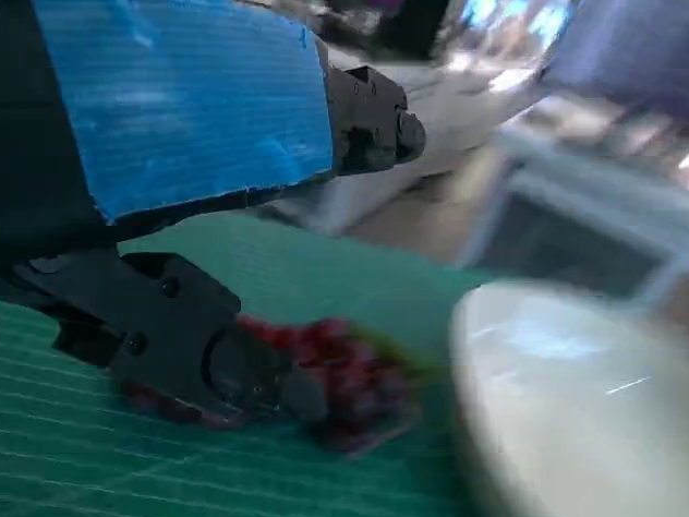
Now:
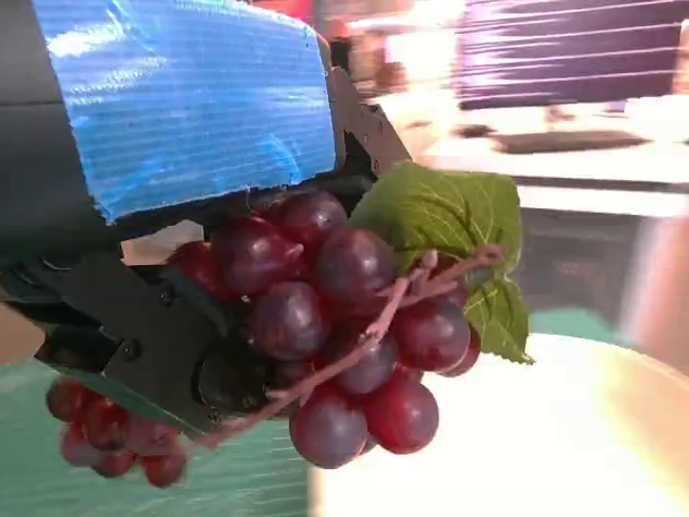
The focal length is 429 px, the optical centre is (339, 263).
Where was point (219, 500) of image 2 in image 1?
hidden
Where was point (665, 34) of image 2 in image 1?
out of view
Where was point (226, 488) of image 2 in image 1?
hidden
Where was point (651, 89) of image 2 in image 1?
out of view
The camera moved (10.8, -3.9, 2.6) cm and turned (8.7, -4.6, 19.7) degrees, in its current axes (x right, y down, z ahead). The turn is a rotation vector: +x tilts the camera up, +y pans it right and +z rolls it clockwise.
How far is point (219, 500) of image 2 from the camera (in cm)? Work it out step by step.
Match in image 1: hidden, so can't triangulate
Depth ≈ 25.8 cm
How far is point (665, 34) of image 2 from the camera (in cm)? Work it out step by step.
Match in image 1: out of view, so can't triangulate
Depth ≈ 117.0 cm
